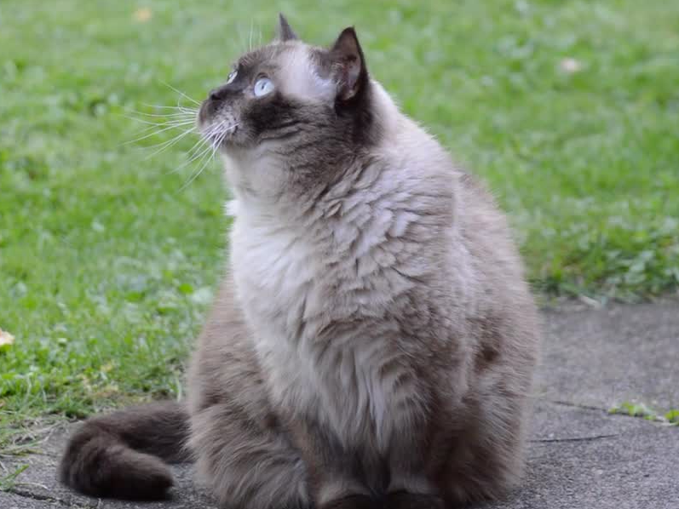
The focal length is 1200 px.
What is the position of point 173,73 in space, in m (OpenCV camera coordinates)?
(-1.09, -1.19, 7.88)

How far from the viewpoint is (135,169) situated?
22.0 feet

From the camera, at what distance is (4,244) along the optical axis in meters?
5.66

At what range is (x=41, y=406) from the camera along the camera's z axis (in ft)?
13.7

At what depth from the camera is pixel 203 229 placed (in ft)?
19.7

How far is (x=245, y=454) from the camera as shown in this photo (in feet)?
11.4

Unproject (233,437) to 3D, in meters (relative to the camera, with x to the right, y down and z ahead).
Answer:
(-0.31, 0.53, 3.52)

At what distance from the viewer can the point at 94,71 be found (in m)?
7.91

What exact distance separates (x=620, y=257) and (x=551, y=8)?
14.8ft

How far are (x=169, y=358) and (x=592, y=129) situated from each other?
4.00 m

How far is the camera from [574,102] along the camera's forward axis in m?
8.09

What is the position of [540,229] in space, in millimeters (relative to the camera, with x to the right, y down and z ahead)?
(1005, -126, 6040)

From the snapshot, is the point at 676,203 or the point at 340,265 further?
the point at 676,203

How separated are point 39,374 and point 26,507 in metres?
0.96

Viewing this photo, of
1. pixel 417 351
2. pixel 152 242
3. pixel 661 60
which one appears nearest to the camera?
pixel 417 351

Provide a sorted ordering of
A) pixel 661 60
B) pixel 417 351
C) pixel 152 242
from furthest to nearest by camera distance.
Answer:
pixel 661 60
pixel 152 242
pixel 417 351

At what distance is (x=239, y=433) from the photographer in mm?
3521

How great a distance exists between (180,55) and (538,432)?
5007 mm

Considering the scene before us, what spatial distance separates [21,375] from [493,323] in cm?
180

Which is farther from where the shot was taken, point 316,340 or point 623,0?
point 623,0

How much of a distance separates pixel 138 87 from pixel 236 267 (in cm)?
461

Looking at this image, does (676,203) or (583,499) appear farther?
(676,203)

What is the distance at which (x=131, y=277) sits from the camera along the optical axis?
5344mm
